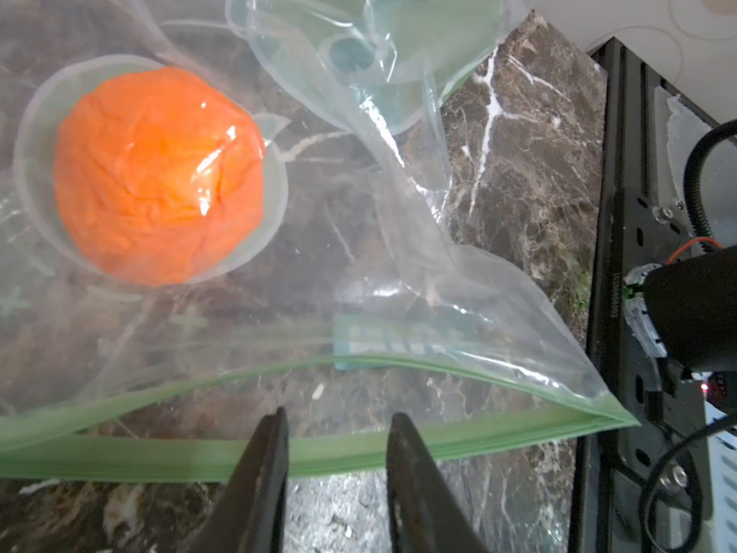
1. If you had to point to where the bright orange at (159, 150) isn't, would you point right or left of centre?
right
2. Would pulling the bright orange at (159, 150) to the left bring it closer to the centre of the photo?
no
